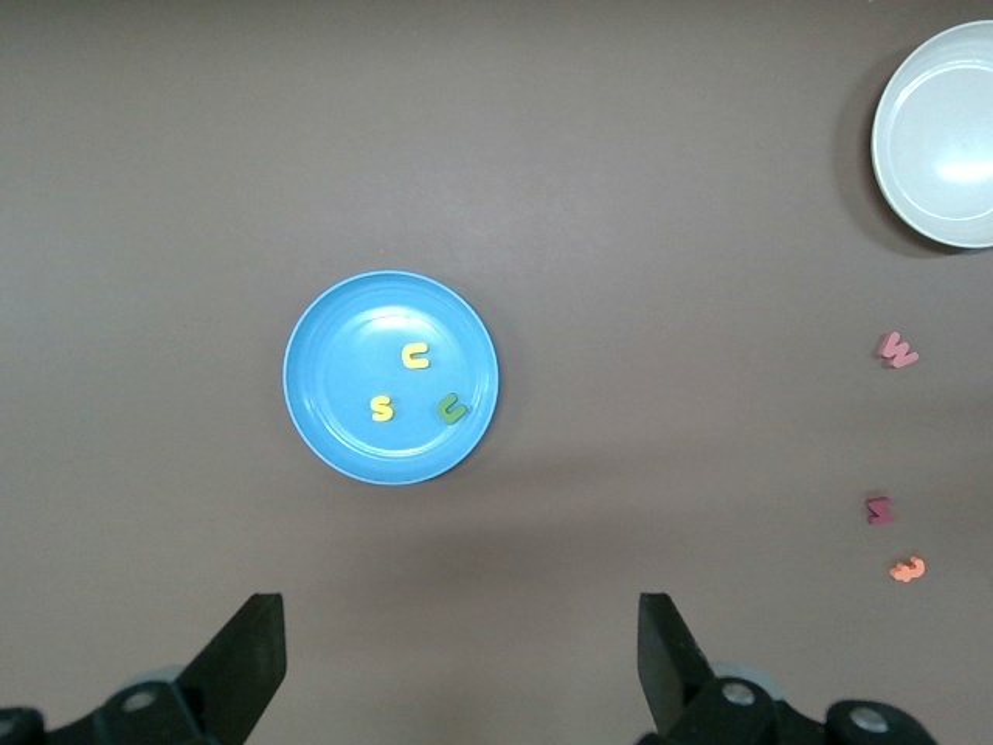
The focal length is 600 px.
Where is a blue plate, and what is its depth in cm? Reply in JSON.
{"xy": [349, 349], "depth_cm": 56.7}
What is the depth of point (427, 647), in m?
0.597
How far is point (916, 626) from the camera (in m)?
0.600
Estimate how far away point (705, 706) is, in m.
0.102
